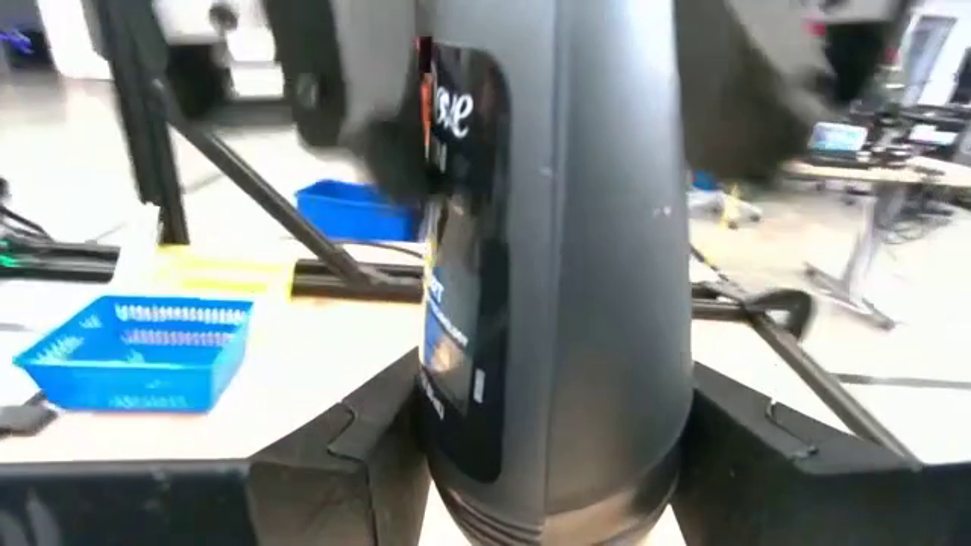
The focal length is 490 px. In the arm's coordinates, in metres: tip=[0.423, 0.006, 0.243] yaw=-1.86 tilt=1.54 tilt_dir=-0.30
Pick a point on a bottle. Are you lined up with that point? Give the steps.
Bottle: at (546, 258)
Spot straight below the gripper: below the image
Error right in the image: about -0.006 m
Error up in the image: about -0.035 m (measured parallel to the ground, though from here the point appears above the landing spot)
Image right, in the arm's axes = (cos(yaw), sin(yaw)) = (cos(-1.86), sin(-1.86)) = (-0.285, -0.958)
Image up, in the arm's axes = (-sin(yaw), cos(yaw)) = (0.958, -0.285)
Move = error right * image right + error up * image up = -0.006 * (-0.285, -0.958) + (-0.035) * (0.958, -0.285) = (-0.032, 0.016) m
Target = tip + move = (0.423, 0.006) + (-0.032, 0.016) = (0.391, 0.022) m
Distance to move = sqrt((-0.032)^2 + 0.016^2) = 0.036 m
Lined up (within 0.02 m)? 0.036 >= 0.02, so no
